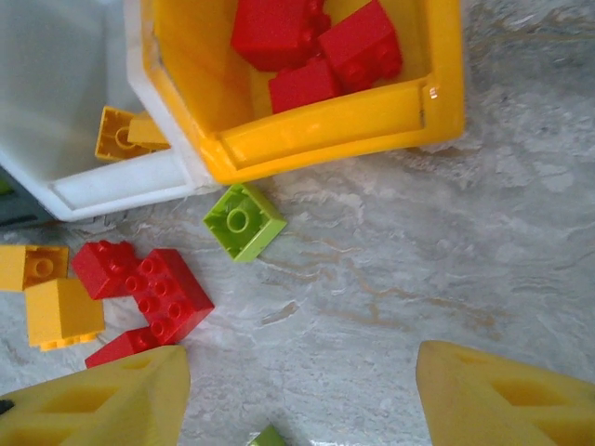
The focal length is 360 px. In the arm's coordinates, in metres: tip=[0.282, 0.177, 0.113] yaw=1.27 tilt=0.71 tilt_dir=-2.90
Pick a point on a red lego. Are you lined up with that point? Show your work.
Red lego: at (360, 46)
Spot straight below the gripper: (380, 319)
Offset right in the picture ~ 0.005 m, ignoring height (the point only appears left of the landing spot because of the viewpoint)
Offset up in the picture ~ 0.123 m
Picture right, in the arm's axes = (cos(yaw), sin(yaw)) = (cos(1.27), sin(1.27)) = (0.296, 0.955)
Picture up, in the arm's axes = (-sin(yaw), cos(yaw)) = (-0.955, 0.296)
Move = offset right * picture right + offset up * picture up = 0.005 * (0.296, 0.955) + 0.123 * (-0.955, 0.296) = (-0.116, 0.041) m
New position = tip + move = (0.282, 0.177) + (-0.116, 0.041) = (0.166, 0.218) m
Length of the move = sqrt((-0.116)**2 + 0.041**2) = 0.123 m
Lined up (within 0.02 m)? 0.123 >= 0.02, so no
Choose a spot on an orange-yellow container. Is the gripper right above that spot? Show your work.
Orange-yellow container: at (216, 97)
Spot straight below the gripper: (380, 319)
Offset right in the picture ~ -0.066 m
Offset up in the picture ~ 0.110 m
Picture right, in the arm's axes = (cos(yaw), sin(yaw)) = (cos(1.27), sin(1.27)) = (0.296, 0.955)
Picture up, in the arm's axes = (-sin(yaw), cos(yaw)) = (-0.955, 0.296)
Move = offset right * picture right + offset up * picture up = -0.066 * (0.296, 0.955) + 0.110 * (-0.955, 0.296) = (-0.125, -0.030) m
New position = tip + move = (0.282, 0.177) + (-0.125, -0.030) = (0.157, 0.147) m
Length of the move = sqrt((-0.125)**2 + (-0.030)**2) = 0.129 m
Lined up (within 0.02 m)? 0.129 >= 0.02, so no
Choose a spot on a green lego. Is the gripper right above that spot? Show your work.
Green lego: at (244, 222)
Spot straight below the gripper: (380, 319)
Offset right in the picture ~ -0.069 m
Offset up in the picture ~ 0.052 m
Picture right, in the arm's axes = (cos(yaw), sin(yaw)) = (cos(1.27), sin(1.27)) = (0.296, 0.955)
Picture up, in the arm's axes = (-sin(yaw), cos(yaw)) = (-0.955, 0.296)
Move = offset right * picture right + offset up * picture up = -0.069 * (0.296, 0.955) + 0.052 * (-0.955, 0.296) = (-0.070, -0.051) m
New position = tip + move = (0.282, 0.177) + (-0.070, -0.051) = (0.212, 0.126) m
Length of the move = sqrt((-0.070)**2 + (-0.051)**2) = 0.087 m
Lined up (within 0.02 m)? 0.087 >= 0.02, so no
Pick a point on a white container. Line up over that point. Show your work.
White container: at (62, 46)
Spot straight below the gripper: (380, 319)
Offset right in the picture ~ -0.193 m
Offset up in the picture ~ 0.177 m
Picture right, in the arm's axes = (cos(yaw), sin(yaw)) = (cos(1.27), sin(1.27)) = (0.296, 0.955)
Picture up, in the arm's axes = (-sin(yaw), cos(yaw)) = (-0.955, 0.296)
Move = offset right * picture right + offset up * picture up = -0.193 * (0.296, 0.955) + 0.177 * (-0.955, 0.296) = (-0.226, -0.132) m
New position = tip + move = (0.282, 0.177) + (-0.226, -0.132) = (0.056, 0.045) m
Length of the move = sqrt((-0.226)**2 + (-0.132)**2) = 0.262 m
Lined up already (within 0.02 m)? 0.262 >= 0.02, so no
